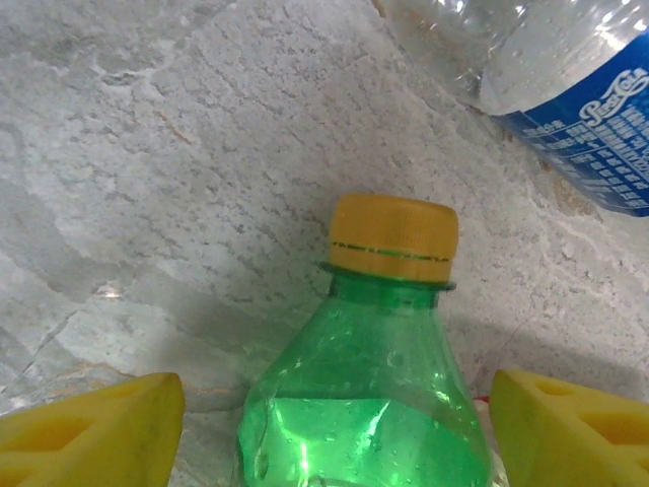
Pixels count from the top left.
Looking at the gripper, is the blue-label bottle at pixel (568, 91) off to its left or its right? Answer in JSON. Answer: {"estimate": "right"}
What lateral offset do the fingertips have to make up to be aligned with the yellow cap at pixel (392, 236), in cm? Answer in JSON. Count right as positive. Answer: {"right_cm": 1.3}
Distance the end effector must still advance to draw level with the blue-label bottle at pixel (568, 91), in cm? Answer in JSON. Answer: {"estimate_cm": 0.9}
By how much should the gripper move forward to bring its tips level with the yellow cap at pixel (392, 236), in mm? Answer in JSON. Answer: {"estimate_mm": 12}
